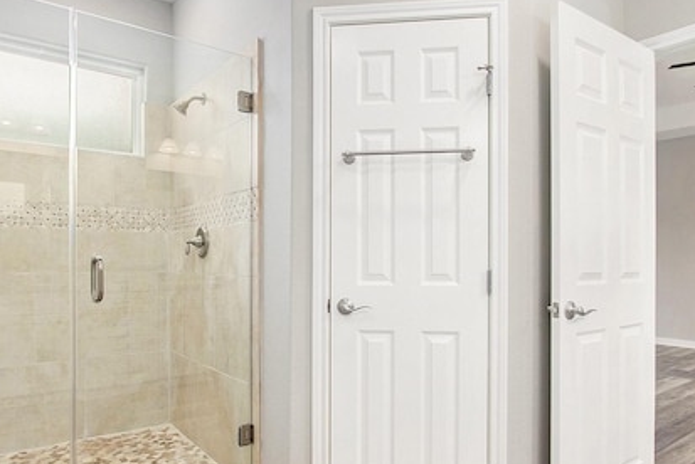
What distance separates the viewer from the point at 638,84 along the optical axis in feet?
7.41

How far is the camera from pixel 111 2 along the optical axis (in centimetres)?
344

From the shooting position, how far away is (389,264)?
80.6 inches

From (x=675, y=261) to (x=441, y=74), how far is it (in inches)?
233

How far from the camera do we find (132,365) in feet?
8.30

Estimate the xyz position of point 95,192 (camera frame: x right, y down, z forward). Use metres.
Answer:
(-1.19, -0.18, 2.41)

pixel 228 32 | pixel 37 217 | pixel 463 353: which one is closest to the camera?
pixel 463 353

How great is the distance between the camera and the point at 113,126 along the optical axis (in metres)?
2.47

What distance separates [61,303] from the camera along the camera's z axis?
2337 mm

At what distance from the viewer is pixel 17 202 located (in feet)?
7.81

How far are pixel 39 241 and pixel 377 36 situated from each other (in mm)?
1772

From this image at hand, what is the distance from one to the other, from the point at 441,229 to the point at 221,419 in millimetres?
1470

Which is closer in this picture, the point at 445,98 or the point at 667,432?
the point at 445,98

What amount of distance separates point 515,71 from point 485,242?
684 millimetres

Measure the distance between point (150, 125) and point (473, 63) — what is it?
62.5 inches

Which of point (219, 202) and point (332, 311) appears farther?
point (219, 202)

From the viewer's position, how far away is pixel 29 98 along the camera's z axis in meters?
2.43

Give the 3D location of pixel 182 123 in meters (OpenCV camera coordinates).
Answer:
(-0.83, -0.54, 2.61)

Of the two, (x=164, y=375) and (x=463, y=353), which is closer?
(x=463, y=353)

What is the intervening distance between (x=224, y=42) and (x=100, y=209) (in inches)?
44.8

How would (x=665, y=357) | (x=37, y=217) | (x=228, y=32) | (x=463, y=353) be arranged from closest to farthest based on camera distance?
(x=463, y=353) < (x=37, y=217) < (x=228, y=32) < (x=665, y=357)

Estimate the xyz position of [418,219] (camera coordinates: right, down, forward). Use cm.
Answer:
(28, -5, 203)

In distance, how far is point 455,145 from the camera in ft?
6.62
